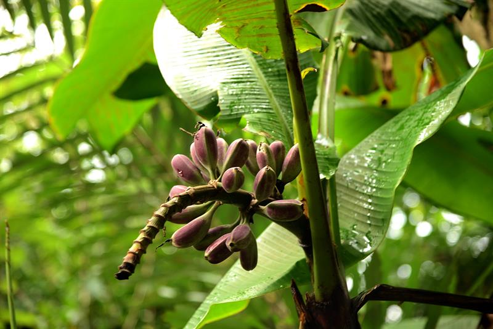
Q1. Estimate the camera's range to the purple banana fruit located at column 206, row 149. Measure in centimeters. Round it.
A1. 116

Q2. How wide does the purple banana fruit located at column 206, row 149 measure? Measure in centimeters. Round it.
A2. 3

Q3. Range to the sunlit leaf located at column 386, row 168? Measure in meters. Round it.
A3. 1.33

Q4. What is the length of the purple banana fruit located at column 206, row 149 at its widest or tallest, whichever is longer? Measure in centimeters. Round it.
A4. 8

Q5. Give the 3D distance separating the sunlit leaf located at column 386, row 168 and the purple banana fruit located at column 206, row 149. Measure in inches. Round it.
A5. 14

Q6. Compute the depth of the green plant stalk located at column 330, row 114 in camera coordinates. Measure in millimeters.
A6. 1450

